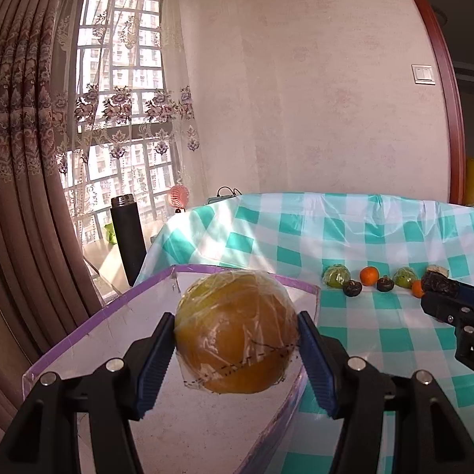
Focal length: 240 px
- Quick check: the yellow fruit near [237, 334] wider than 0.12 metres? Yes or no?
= No.
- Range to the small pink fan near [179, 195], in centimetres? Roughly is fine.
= 88
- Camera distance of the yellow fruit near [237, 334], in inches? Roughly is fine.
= 4
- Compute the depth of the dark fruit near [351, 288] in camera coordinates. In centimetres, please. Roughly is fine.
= 44
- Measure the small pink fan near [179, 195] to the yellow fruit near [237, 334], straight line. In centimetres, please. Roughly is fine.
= 86
